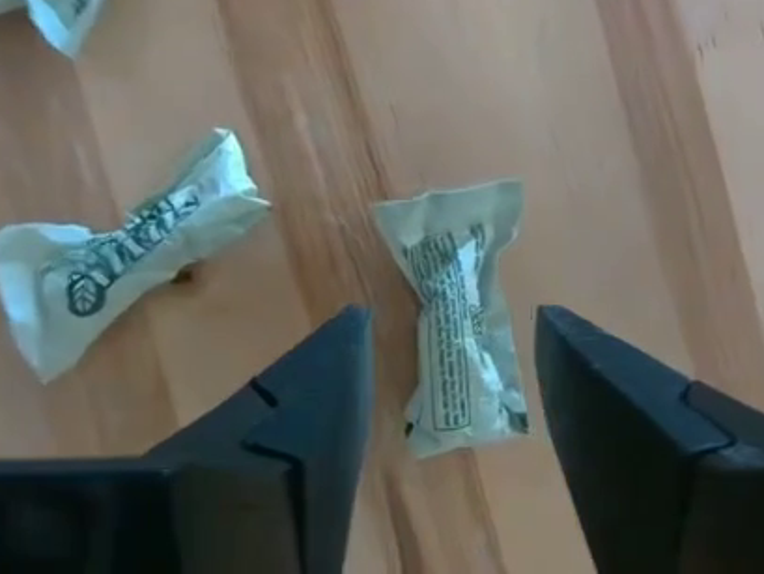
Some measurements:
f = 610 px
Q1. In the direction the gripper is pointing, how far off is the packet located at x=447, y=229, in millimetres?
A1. 20 millimetres

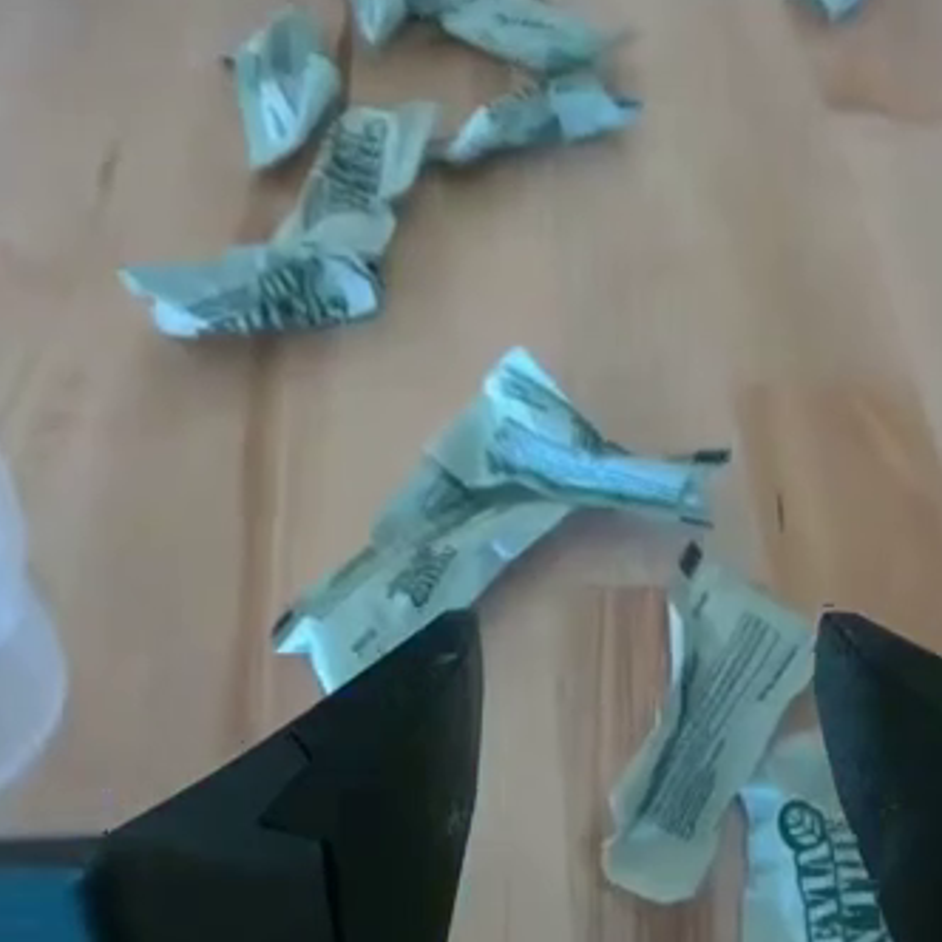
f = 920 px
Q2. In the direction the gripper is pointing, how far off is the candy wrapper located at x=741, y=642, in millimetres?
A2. 56 millimetres

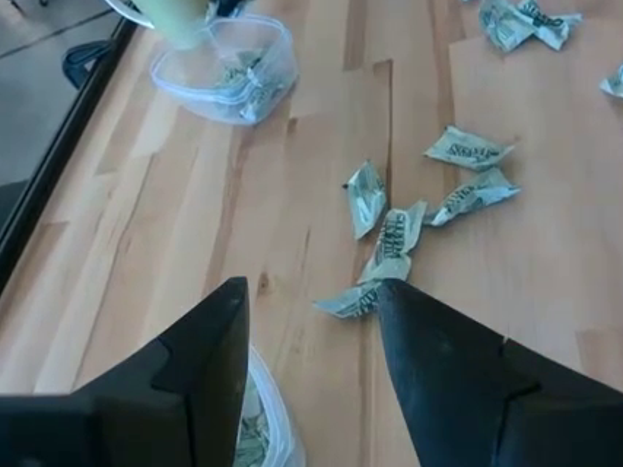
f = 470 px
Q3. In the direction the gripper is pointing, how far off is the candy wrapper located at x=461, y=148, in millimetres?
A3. 200 millimetres

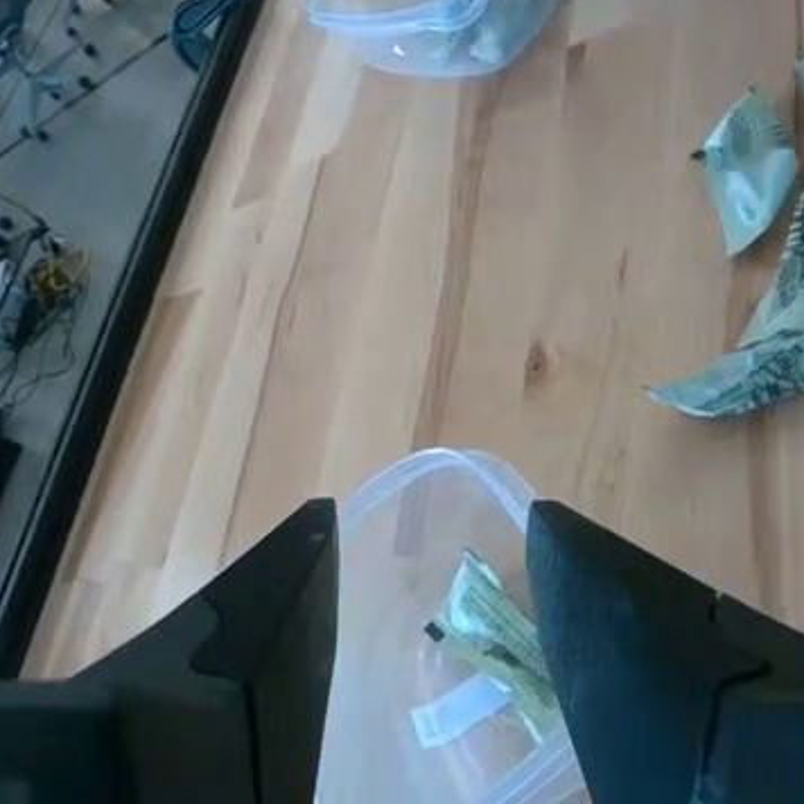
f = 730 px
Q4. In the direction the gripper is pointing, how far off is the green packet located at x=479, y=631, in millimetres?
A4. 83 millimetres

